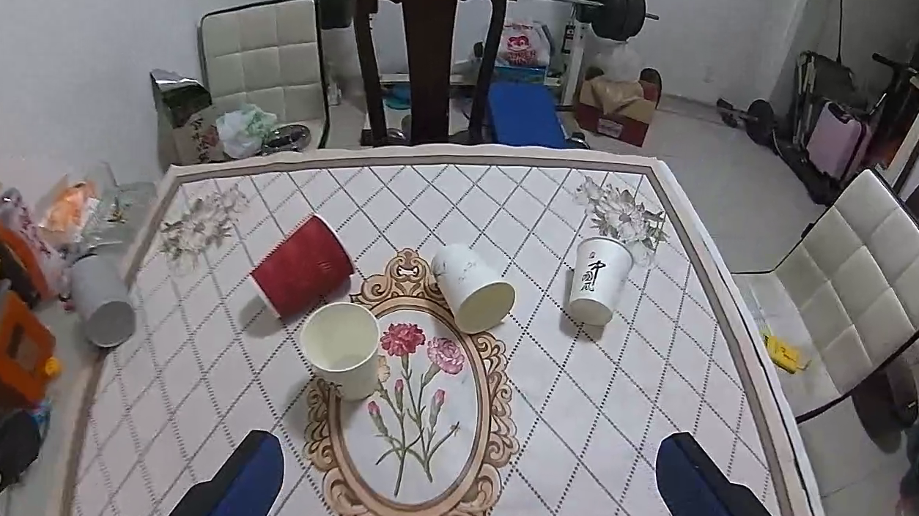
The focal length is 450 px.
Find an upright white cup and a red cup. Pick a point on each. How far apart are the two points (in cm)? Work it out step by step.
Upright white cup: pixel (341, 348), depth ≈ 42.3 cm
Red cup: pixel (303, 274), depth ≈ 47.7 cm
Difference in the image plane ≈ 9.6 cm
Depth difference = 47.7 − 42.3 = 5.4 cm
Total distance = √(difference in the image plane² + depth difference²) = √(9.6² + 5.4²) = 11.0 cm
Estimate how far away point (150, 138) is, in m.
0.922
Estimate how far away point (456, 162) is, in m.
0.708
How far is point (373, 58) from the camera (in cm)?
111.1
